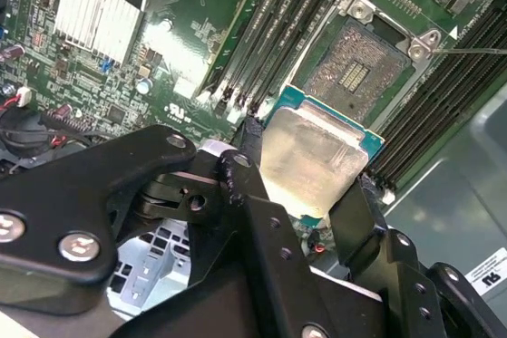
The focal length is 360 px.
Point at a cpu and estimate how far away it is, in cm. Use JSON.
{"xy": [310, 160], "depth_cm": 14.2}
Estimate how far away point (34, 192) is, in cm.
6.5
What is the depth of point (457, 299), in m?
0.102
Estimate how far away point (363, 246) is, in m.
0.126
